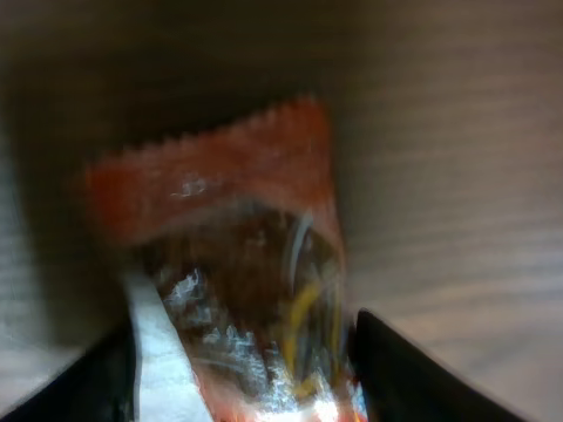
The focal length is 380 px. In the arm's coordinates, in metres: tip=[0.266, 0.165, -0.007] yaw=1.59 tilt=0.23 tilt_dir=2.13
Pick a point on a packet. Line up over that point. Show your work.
Packet: pixel (214, 201)
Going straight down, the gripper lands at: (231, 348)
Offset right in the image ≈ -0.004 m
Offset up in the image ≈ 0.040 m
Image right, in the arm's axes = (cos(yaw), sin(yaw)) = (cos(1.59), sin(1.59)) = (-0.019, 1.000)
Image up, in the arm's axes = (-sin(yaw), cos(yaw)) = (-1.000, -0.019)
Move = offset right * image right + offset up * image up = -0.004 * (-0.019, 1.000) + 0.040 * (-1.000, -0.019) = (-0.040, -0.005) m
New position = tip + move = (0.266, 0.165) + (-0.040, -0.005) = (0.226, 0.160) m
Length of the move = sqrt((-0.040)^2 + (-0.005)^2) = 0.040 m
Lined up before moving (within 0.02 m)? 0.040 >= 0.02, so no
